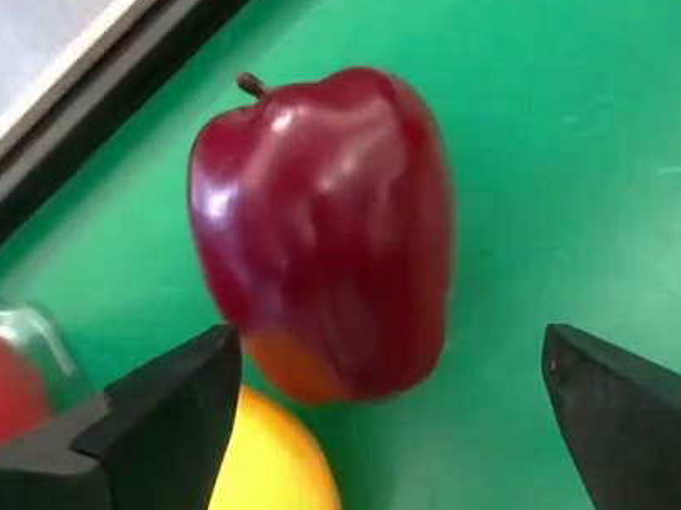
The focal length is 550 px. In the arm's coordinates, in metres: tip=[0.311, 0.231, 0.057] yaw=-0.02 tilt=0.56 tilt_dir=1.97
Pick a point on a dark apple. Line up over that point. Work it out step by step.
Dark apple: pixel (324, 227)
Spot straight below the gripper: (408, 352)
Error right in the image ≈ -0.012 m
Error up in the image ≈ 0.025 m
Image right, in the arm's axes = (cos(yaw), sin(yaw)) = (cos(-0.02), sin(-0.02)) = (1.000, -0.020)
Image up, in the arm's axes = (-sin(yaw), cos(yaw)) = (0.020, 1.000)
Move = error right × image right + error up × image up = -0.012 × (1.000, -0.020) + 0.025 × (0.020, 1.000) = (-0.011, 0.025) m
New position = tip + move = (0.311, 0.231) + (-0.011, 0.025) = (0.300, 0.256) m
Distance to move = √((-0.011)² + 0.025²) = 0.027 m
Already lined up (within 0.02 m)? 0.027 ≥ 0.02, so no
